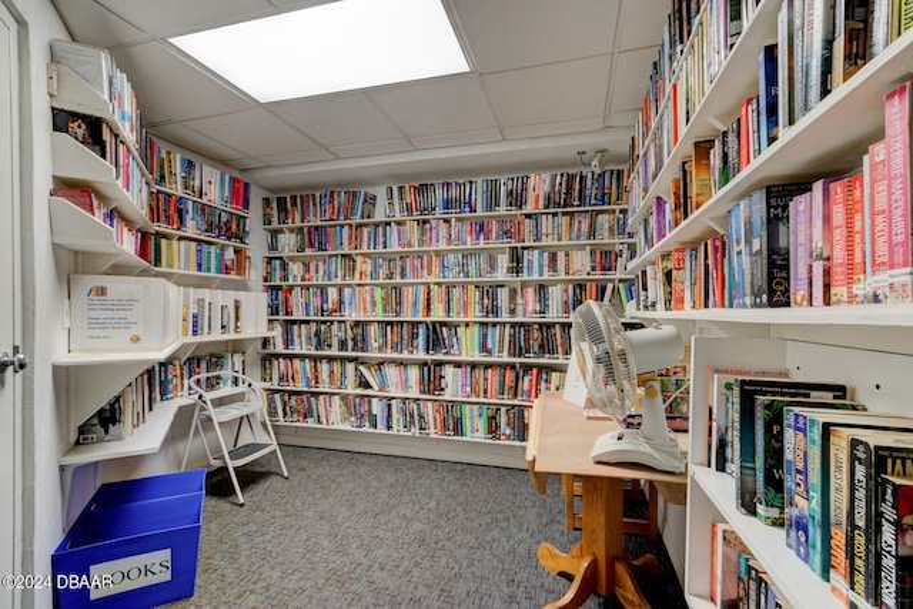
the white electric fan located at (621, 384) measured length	41.0 cm
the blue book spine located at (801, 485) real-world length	22.2 cm
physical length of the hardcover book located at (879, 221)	20.2 cm
